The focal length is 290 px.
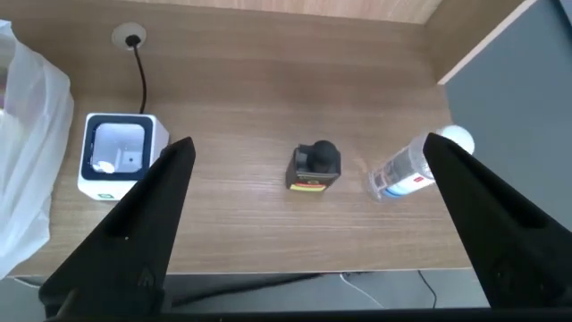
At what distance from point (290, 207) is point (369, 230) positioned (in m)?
0.128

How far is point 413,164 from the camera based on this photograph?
340 mm

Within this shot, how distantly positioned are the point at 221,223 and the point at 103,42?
375 millimetres

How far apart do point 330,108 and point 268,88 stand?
11.5cm

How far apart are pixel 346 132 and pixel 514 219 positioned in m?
0.436

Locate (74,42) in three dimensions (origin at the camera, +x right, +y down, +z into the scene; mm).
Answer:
(-359, -198, 497)

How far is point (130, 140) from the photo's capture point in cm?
39.9

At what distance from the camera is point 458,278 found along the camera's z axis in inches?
46.36

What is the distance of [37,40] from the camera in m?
0.491

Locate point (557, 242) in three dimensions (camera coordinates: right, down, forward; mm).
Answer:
(67, 21, 71)

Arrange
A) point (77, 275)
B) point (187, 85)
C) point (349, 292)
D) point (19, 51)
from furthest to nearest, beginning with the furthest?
point (349, 292), point (187, 85), point (19, 51), point (77, 275)

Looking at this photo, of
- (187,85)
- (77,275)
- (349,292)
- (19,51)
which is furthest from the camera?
(349,292)

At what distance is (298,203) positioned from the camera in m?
0.459

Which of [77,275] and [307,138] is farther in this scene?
[307,138]

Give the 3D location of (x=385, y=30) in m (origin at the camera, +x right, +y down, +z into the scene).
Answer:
(0.206, -0.261, 0.596)

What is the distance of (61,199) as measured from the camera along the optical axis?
417mm

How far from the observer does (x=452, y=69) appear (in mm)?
538

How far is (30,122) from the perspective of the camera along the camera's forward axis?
0.381m

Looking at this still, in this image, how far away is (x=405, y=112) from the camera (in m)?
0.538

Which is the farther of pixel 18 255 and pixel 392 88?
pixel 392 88

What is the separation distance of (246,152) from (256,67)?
0.163m

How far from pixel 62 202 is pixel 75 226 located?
0.043 m

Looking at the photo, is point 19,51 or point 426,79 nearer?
point 19,51
